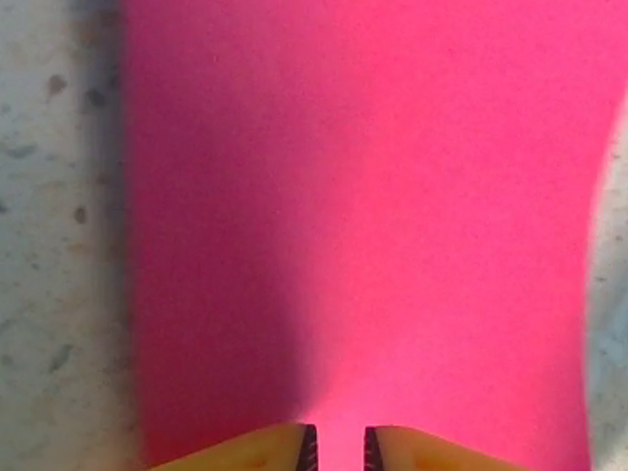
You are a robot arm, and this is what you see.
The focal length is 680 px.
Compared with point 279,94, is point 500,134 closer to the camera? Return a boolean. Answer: False
